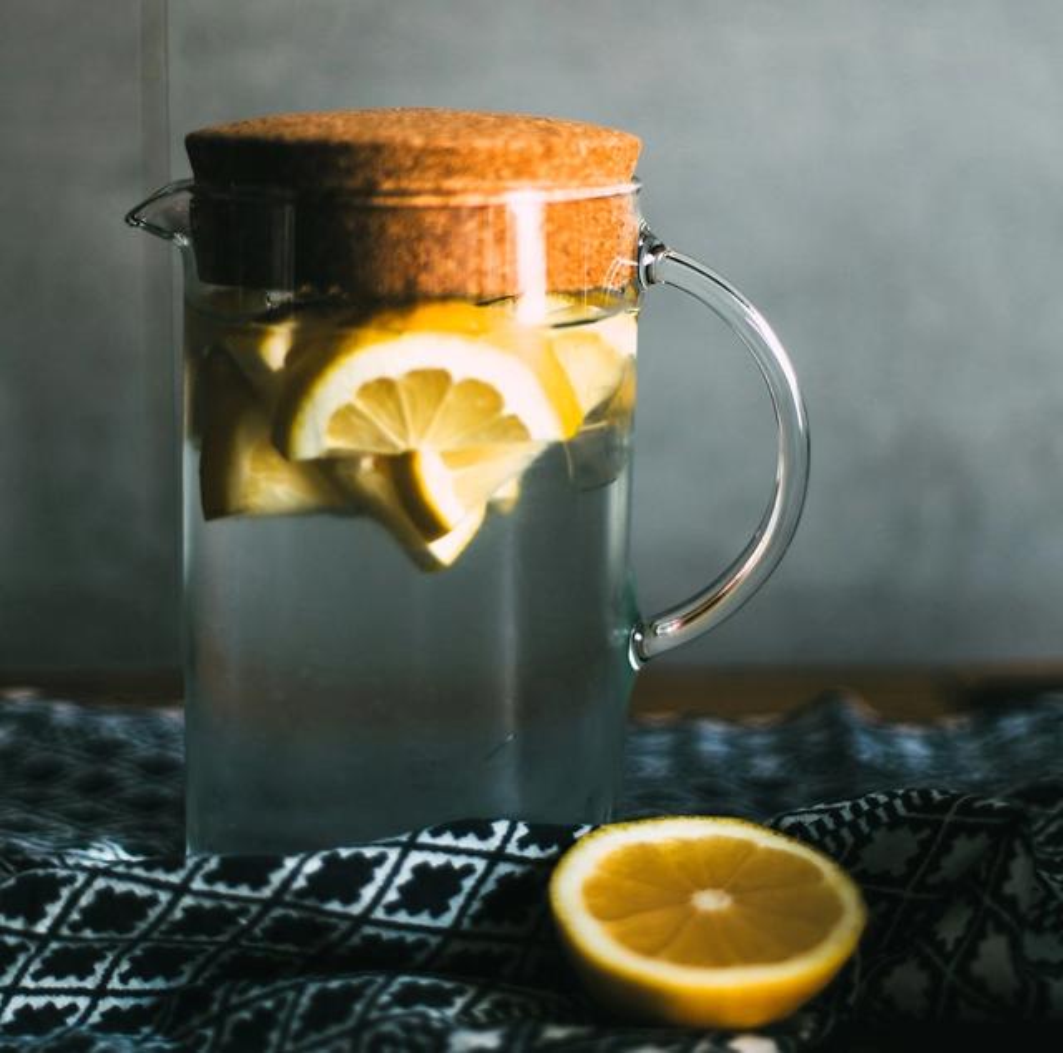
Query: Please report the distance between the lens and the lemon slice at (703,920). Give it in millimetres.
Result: Maybe 633 millimetres.
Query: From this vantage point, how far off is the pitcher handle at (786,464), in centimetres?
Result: It's 73.2 centimetres away.
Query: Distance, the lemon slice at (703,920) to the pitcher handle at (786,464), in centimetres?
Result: My estimate is 14.6 centimetres.
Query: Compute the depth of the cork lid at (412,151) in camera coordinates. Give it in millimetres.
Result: The cork lid at (412,151) sits about 653 millimetres away.
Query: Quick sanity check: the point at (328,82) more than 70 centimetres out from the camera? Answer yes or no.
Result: yes
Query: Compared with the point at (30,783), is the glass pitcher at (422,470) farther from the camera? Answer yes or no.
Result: no
